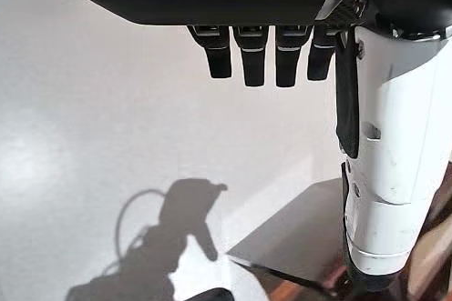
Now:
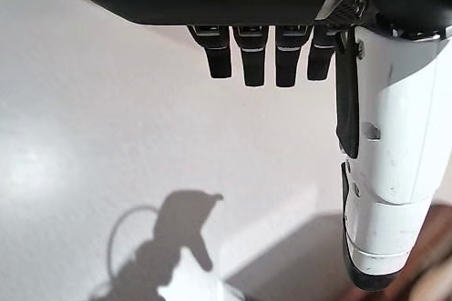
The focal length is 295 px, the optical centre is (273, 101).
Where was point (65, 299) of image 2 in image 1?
[68, 282]
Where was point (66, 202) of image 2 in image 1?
[63, 188]
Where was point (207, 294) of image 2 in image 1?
[212, 266]
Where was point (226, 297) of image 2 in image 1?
[231, 268]
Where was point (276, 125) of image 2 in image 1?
[269, 100]
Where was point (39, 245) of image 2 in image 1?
[39, 232]
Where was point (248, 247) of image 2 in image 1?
[249, 220]
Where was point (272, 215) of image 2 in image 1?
[270, 188]
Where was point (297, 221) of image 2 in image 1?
[296, 191]
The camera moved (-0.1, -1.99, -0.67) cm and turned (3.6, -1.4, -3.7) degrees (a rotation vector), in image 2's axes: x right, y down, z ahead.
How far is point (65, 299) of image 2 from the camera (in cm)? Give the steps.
In image 1: (68, 282)
Lens distortion: small
Corrected for the turn = (68, 282) rotated by (-3.6, 1.4, 3.7) degrees = (59, 291)
Disparity in y = 291 − 299 = -8 px, too small to triangulate
Depth by eye ≈ 51.8 cm
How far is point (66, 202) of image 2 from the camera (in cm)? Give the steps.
In image 1: (63, 188)
Lens distortion: small
Corrected for the turn = (63, 188) rotated by (-3.6, 1.4, 3.7) degrees = (64, 193)
Disparity in y = 193 − 202 = -9 px, too small to triangulate
Depth by eye ≈ 60.3 cm
